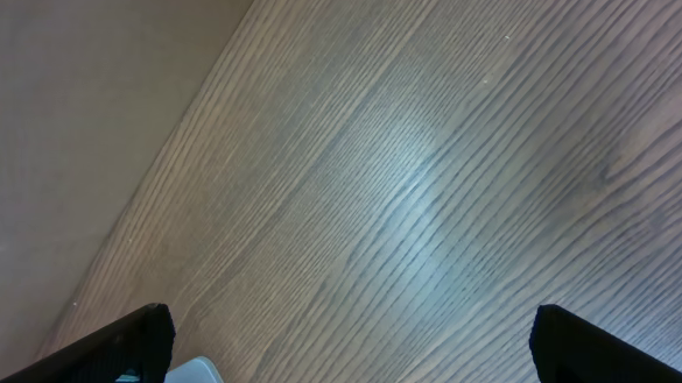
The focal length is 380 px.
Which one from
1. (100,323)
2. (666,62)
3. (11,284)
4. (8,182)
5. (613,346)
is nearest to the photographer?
(613,346)

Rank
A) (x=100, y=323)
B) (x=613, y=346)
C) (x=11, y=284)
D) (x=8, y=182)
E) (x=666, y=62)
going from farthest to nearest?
(x=100, y=323), (x=11, y=284), (x=8, y=182), (x=666, y=62), (x=613, y=346)

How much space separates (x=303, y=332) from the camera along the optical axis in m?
0.405

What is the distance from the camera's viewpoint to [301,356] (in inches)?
16.06

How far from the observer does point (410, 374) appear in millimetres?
367

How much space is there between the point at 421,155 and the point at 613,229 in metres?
0.169

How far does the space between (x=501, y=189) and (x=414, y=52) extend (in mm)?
149

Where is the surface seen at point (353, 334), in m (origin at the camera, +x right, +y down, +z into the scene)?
(0.014, 0.146, 0.386)

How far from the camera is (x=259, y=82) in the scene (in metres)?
0.410

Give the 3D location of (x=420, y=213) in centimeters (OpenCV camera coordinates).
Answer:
(7.5, 2.1, 35.7)

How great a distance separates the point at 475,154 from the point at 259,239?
0.241 m

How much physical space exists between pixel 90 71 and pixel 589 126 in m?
0.427

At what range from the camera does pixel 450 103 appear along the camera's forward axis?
13.50 inches

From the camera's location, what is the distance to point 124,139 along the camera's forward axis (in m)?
0.411

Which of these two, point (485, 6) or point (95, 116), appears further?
point (95, 116)

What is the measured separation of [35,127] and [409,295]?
1.205 ft

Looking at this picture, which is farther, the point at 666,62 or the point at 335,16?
the point at 335,16

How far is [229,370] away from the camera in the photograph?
441 mm

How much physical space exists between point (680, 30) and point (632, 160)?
10.3 cm

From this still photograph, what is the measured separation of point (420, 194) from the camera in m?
0.356

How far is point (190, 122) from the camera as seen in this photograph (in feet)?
1.456

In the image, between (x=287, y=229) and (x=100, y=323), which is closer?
(x=287, y=229)

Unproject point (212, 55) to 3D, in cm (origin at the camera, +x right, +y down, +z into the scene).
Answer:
(-14.2, -15.2, 42.0)
